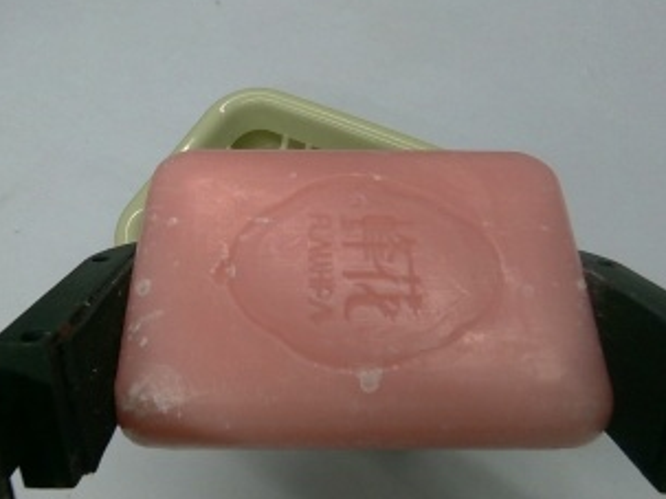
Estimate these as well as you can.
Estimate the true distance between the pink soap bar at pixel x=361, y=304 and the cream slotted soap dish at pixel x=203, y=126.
approximately 11.9 cm
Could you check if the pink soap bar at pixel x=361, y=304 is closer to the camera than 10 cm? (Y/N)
Y
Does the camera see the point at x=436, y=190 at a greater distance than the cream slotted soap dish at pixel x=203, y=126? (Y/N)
N
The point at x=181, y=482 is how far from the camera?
approximately 14.2 cm
